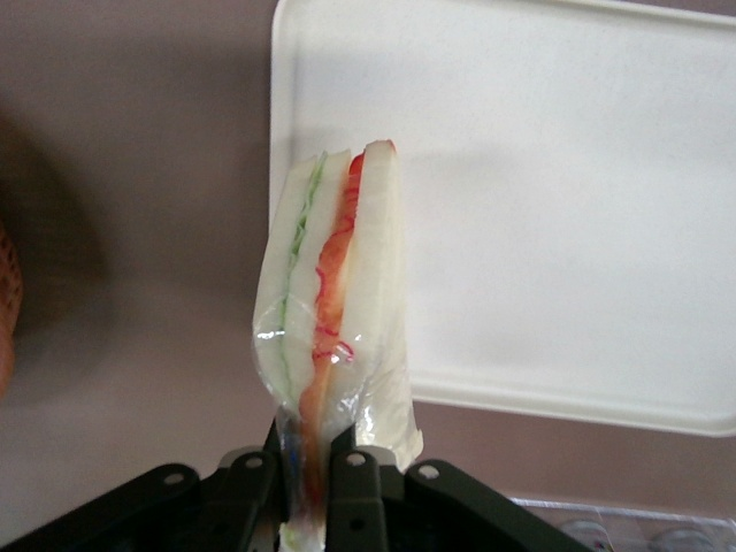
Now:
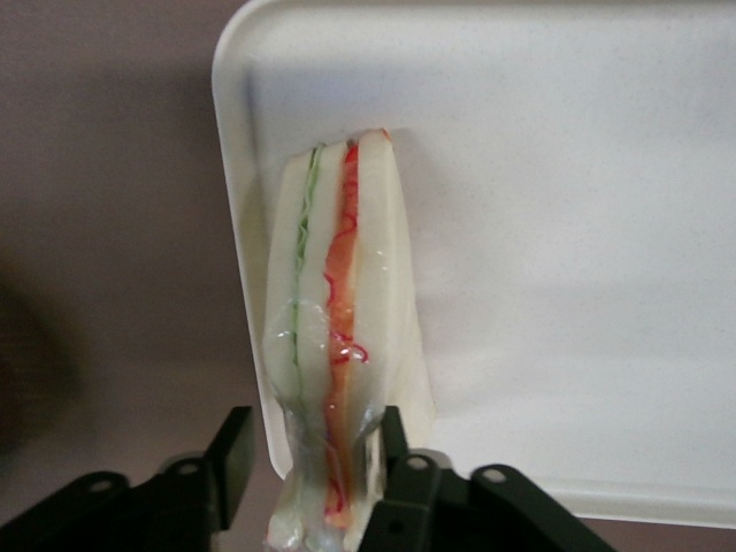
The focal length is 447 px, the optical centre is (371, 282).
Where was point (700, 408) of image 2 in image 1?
[605, 329]
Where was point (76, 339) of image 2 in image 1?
[112, 235]
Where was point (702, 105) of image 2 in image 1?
[623, 93]
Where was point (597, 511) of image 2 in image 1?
[523, 410]
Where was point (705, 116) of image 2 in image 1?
[624, 101]
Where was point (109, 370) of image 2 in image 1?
[137, 265]
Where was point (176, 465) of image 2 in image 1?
on the gripper
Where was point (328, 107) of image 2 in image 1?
[356, 59]
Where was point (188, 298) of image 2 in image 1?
[217, 205]
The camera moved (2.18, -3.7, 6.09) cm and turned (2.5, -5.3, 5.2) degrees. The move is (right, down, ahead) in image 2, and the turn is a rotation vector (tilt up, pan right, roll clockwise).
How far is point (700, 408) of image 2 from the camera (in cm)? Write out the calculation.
In image 1: (605, 329)
Lens distortion: small
Corrected for the turn = (605, 329) rotated by (-2.5, 5.3, -5.2) degrees = (666, 327)
Parallax in y = 327 - 408 = -81 px
Pixels from centre = 327 - 282 = 45 px
Depth = (focal length * move down - pixels from centre * move ahead) / parallax = (447 * (-3.7) - 45 * 6.09) / (-81) = (-1653.9 - 274.05) / (-81) = -1927.95 / (-81) = 23.8 cm
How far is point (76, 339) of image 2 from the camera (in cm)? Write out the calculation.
In image 1: (112, 235)
Lens distortion: small
Corrected for the turn = (112, 235) rotated by (-2.5, 5.3, -5.2) degrees = (163, 277)
Parallax in x = 163 - 76 = 87 px
Pixels from centre = 163 - 371 = -208 px
Depth = (focal length * move right - pixels from centre * move ahead) / parallax = (447 * 2.18 - (-208) * 6.09) / 87 = (974.46 - (-1266.72)) / 87 = 2241.18 / 87 = 25.8 cm
